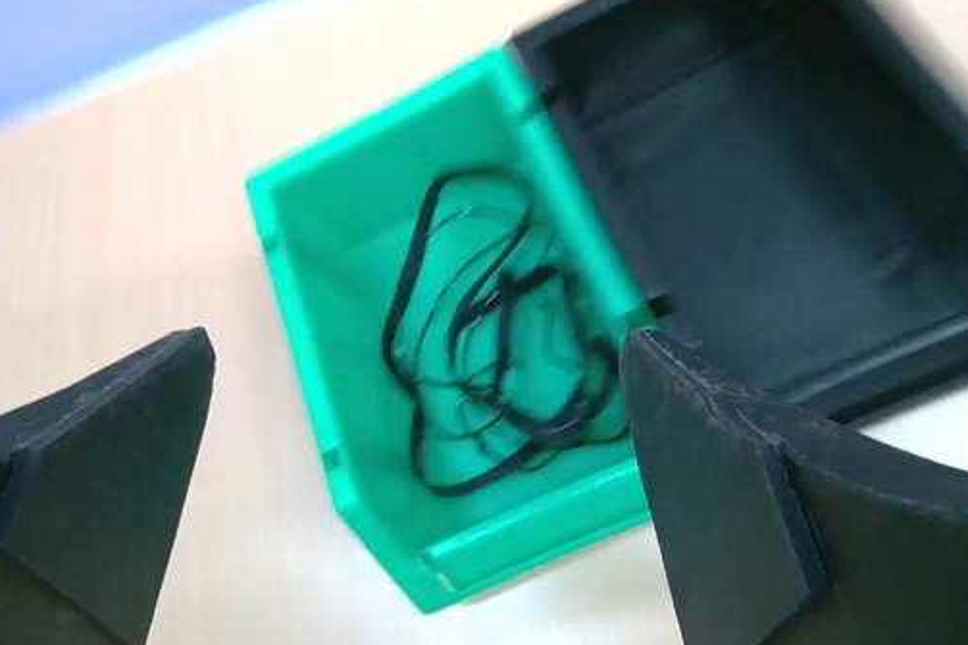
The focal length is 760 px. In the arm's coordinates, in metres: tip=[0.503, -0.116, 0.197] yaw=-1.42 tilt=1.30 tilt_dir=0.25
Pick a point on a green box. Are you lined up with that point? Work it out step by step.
Green box: at (335, 206)
Going straight down, the gripper lands at: (573, 461)
Offset right in the image ≈ -0.090 m
Offset up in the image ≈ 0.107 m
Image right, in the arm's axes = (cos(yaw), sin(yaw)) = (cos(-1.42), sin(-1.42)) = (0.150, -0.989)
Image up, in the arm's axes = (-sin(yaw), cos(yaw)) = (0.989, 0.150)
Move = offset right * image right + offset up * image up = -0.090 * (0.150, -0.989) + 0.107 * (0.989, 0.150) = (0.092, 0.105) m
Target = tip + move = (0.503, -0.116) + (0.092, 0.105) = (0.595, -0.011) m
Length of the move = sqrt(0.092^2 + 0.105^2) = 0.140 m
Lined up (within 0.02 m)? 0.140 >= 0.02, so no
